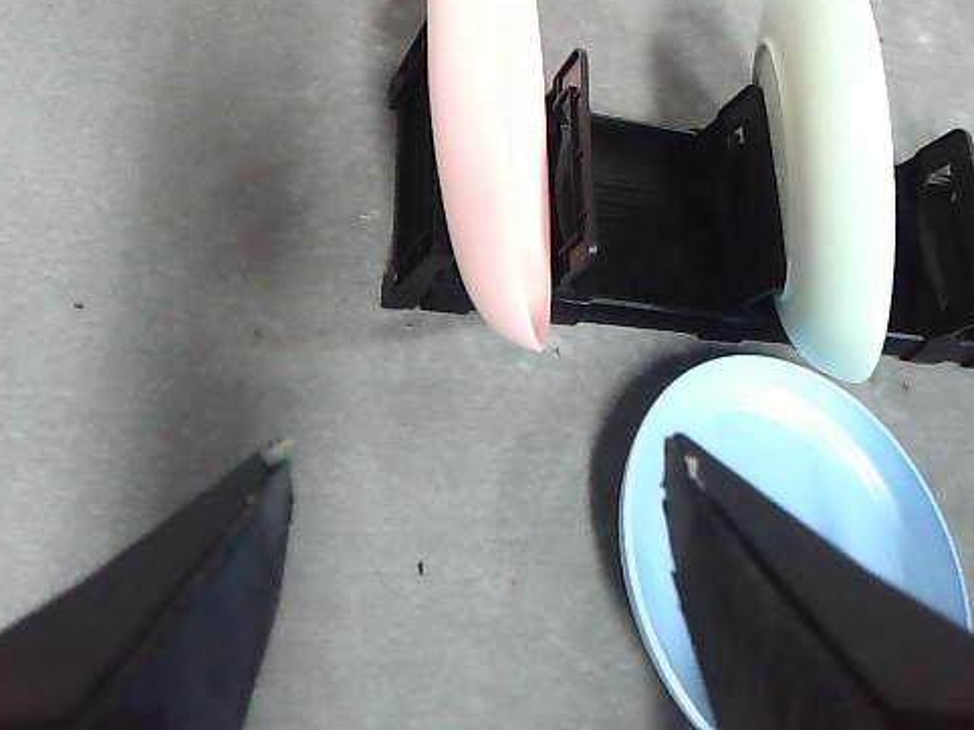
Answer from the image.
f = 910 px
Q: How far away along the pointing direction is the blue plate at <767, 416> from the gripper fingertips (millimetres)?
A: around 304 millimetres
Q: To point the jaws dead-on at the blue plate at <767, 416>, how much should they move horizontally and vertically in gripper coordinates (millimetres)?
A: right: 146 millimetres; down: 174 millimetres
